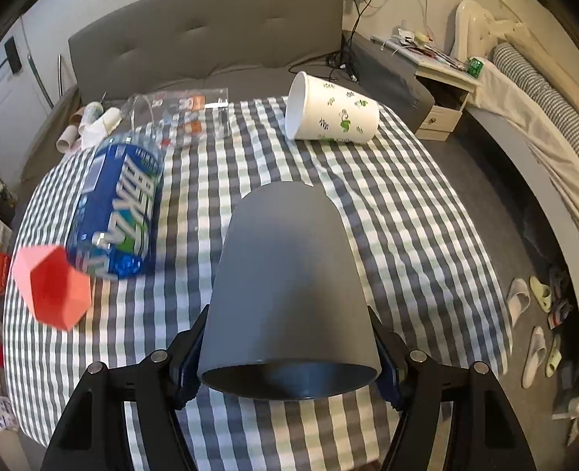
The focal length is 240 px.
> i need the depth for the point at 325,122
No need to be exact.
195 millimetres
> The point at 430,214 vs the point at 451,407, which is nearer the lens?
the point at 451,407
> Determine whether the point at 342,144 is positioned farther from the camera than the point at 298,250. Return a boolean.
true
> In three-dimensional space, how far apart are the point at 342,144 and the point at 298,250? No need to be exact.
193 millimetres
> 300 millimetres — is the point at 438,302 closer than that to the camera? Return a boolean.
true
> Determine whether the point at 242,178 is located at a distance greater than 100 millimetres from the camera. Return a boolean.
true
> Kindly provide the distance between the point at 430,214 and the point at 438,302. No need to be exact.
86 millimetres
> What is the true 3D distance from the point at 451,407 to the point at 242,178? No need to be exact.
267 millimetres
